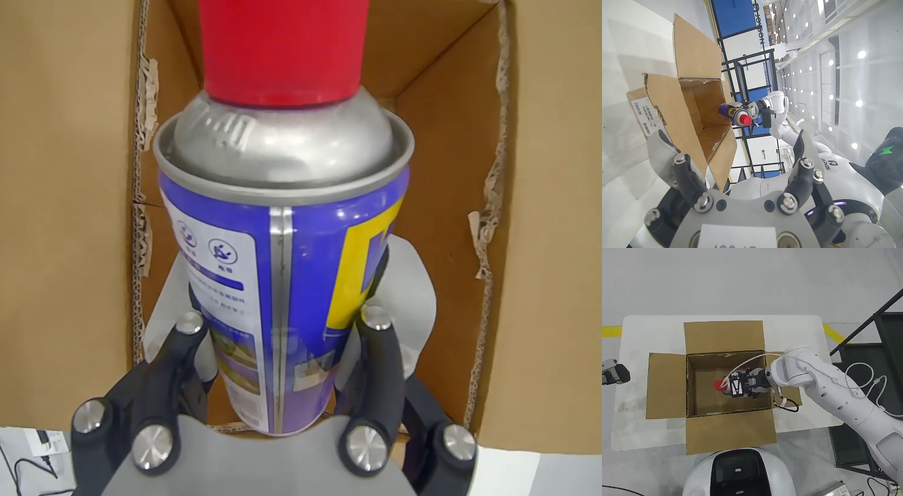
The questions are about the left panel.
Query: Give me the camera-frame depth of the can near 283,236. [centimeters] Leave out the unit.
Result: 5.7
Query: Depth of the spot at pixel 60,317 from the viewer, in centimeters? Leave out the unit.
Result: 14.7
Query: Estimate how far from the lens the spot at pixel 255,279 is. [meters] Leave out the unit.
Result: 0.066
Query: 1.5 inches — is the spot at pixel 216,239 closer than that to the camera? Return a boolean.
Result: false
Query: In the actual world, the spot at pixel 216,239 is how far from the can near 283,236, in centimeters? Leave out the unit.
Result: 1.5
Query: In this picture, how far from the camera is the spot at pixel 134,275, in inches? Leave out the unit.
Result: 6.3
